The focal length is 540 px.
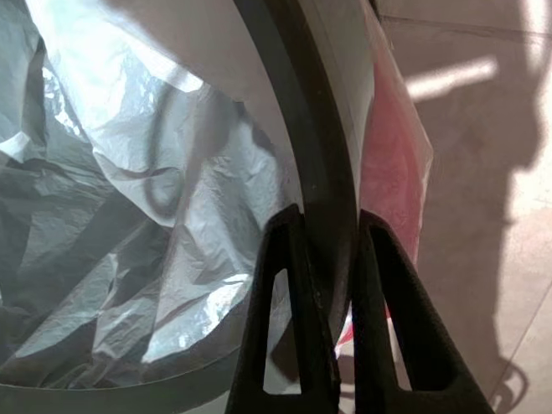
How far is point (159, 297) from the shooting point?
187 mm

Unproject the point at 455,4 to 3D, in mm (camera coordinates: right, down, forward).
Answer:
(124, -140, 384)

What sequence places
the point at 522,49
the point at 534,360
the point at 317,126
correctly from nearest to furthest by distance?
1. the point at 317,126
2. the point at 522,49
3. the point at 534,360

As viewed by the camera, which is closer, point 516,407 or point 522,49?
point 522,49

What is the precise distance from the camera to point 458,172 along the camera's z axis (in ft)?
1.494

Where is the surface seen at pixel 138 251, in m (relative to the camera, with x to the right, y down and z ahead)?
(-0.052, 0.017, 0.206)

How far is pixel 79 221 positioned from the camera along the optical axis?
0.712 feet

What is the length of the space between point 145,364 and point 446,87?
1.056ft

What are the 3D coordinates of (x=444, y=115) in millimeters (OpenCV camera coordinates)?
(132, -71, 430)

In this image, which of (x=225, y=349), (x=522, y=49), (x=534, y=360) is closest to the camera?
(x=225, y=349)

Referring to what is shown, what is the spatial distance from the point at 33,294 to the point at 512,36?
1.171 ft

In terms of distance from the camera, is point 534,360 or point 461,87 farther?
point 534,360

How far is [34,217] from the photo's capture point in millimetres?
220

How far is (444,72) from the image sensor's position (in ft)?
1.350

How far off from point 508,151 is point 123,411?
370 millimetres

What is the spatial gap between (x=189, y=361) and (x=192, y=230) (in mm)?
46

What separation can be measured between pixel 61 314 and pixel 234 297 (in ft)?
0.274

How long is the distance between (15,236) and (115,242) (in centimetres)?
4.4

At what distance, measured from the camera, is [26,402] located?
0.673ft

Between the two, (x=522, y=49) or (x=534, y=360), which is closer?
(x=522, y=49)

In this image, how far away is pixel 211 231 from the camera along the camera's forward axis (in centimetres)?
17.1

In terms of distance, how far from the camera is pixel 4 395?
0.683 ft

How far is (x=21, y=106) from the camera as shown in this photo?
223mm
